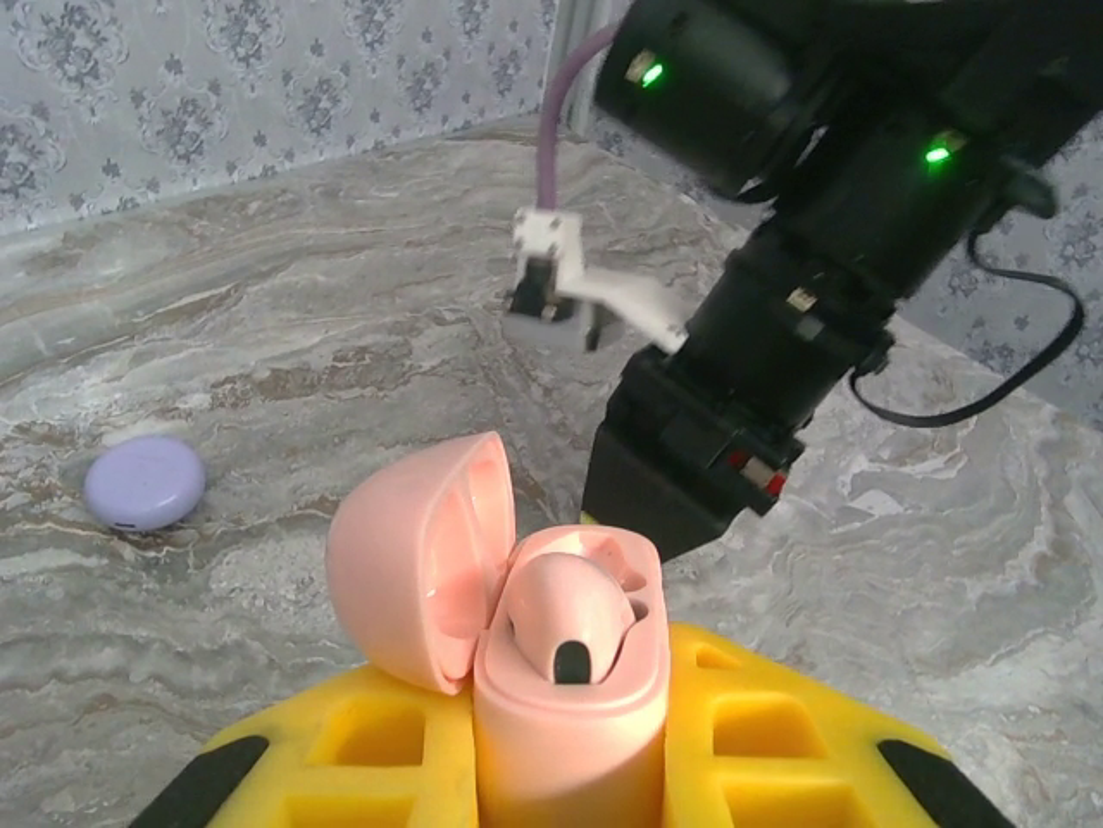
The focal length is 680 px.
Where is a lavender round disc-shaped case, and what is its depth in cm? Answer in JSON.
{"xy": [143, 483], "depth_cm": 30.8}
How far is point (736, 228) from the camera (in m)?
0.64
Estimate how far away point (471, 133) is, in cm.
67.9
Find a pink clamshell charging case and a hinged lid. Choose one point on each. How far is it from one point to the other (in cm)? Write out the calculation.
Pink clamshell charging case: pixel (578, 759), depth ≈ 6.2 cm
Hinged lid: pixel (423, 561), depth ≈ 6.3 cm
Gap in the image plane ≈ 2.3 cm
Depth gap = 6.3 - 6.2 = 0.1 cm
Total distance = √(gap in the image plane² + depth gap²) = √(2.3² + 0.1²) = 2.3 cm
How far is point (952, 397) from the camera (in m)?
0.51
